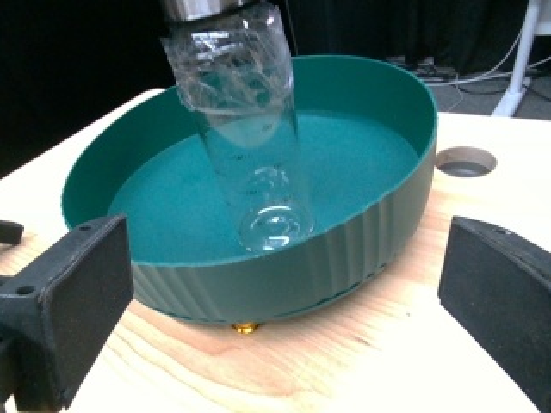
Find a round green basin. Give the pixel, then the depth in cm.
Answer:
[371, 241], 20.4 cm

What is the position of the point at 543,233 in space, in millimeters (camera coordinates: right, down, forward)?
(186, 19, 271)

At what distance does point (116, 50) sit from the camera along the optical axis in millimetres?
1266

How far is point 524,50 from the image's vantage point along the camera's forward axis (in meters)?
1.496

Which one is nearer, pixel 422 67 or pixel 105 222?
pixel 105 222

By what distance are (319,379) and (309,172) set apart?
0.168 meters

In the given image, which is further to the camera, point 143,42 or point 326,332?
point 143,42

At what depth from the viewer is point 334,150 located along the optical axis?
0.342 m

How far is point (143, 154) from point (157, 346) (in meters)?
0.203

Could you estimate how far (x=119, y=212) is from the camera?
0.323 m

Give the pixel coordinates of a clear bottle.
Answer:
[250, 145]

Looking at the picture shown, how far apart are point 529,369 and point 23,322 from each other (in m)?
0.091

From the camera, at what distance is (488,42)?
172.2 centimetres

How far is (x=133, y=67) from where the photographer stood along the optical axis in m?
1.339

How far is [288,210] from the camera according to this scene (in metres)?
0.234

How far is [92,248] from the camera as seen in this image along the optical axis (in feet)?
0.243

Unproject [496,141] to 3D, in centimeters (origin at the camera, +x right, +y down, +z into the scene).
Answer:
(20.5, -6.0, 35.9)

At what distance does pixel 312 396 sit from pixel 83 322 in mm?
174

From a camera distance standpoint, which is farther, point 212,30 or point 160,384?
point 160,384
